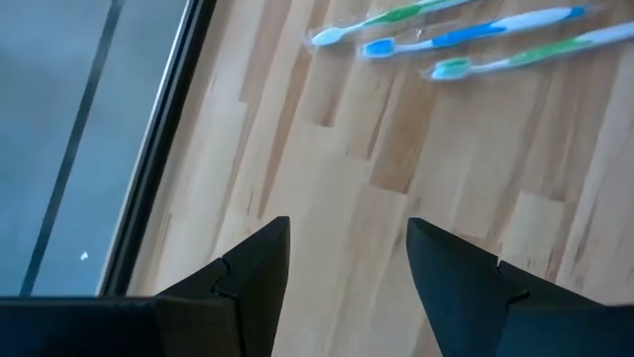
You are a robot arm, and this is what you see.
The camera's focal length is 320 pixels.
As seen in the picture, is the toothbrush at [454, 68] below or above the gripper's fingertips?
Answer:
above
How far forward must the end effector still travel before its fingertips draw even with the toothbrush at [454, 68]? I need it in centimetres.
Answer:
20.4 centimetres
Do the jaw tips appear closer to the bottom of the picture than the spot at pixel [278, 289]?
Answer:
no
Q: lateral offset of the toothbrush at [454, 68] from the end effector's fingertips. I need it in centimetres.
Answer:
10.9 centimetres to the right
